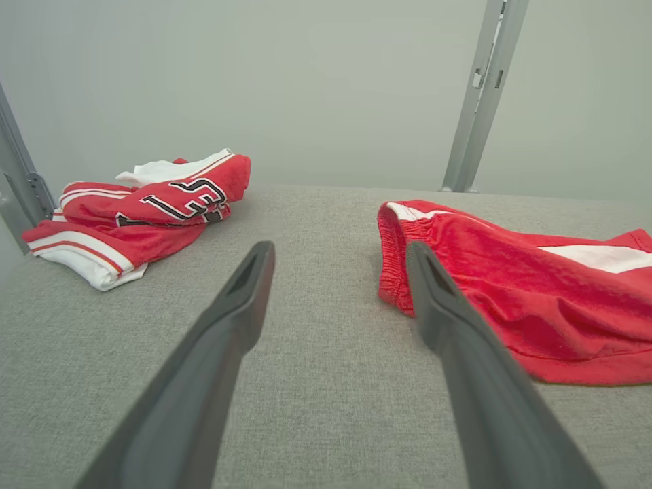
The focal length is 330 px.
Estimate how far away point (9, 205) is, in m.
0.641
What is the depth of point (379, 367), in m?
0.230
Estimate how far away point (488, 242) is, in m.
0.266
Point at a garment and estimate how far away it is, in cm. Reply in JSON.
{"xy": [119, 226], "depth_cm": 30.9}
